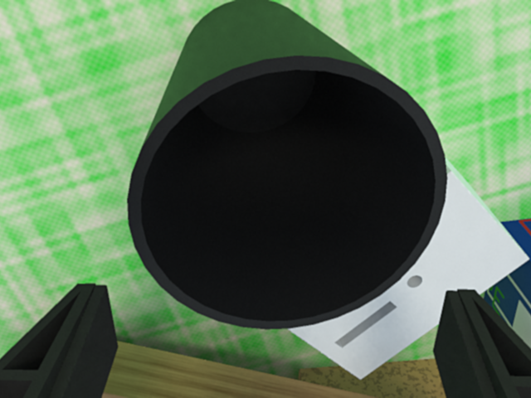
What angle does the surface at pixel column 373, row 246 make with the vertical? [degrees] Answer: 7
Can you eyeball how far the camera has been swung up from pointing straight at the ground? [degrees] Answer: 33
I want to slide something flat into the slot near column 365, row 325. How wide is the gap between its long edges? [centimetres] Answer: 0.5
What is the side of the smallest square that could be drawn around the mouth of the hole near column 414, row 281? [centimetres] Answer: 0.6
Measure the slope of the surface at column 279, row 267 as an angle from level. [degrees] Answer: 83
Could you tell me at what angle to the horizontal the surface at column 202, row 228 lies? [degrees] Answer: 83
